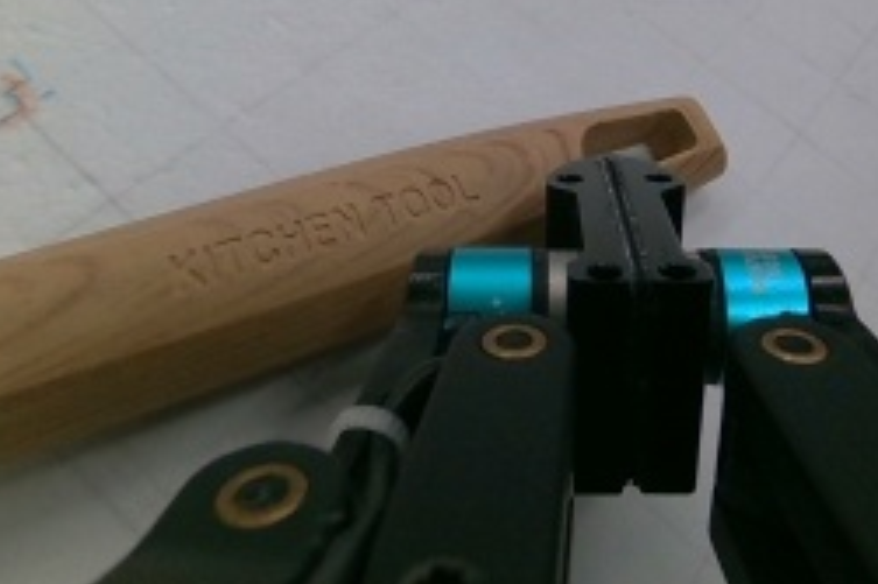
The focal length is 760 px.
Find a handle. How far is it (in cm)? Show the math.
Location: (246, 285)
Opposite edges: (223, 197), (273, 368)
Span in pixels = √((273 - 223)² + (368 - 197)²) = 178 px
Actual span ≈ 2.3 cm
Depth = focal length × actual span / span in pixels = 760 × 2.3 / 178 = 9.8 cm
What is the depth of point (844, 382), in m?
0.064
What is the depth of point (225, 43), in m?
0.131
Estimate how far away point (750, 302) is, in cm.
7.9
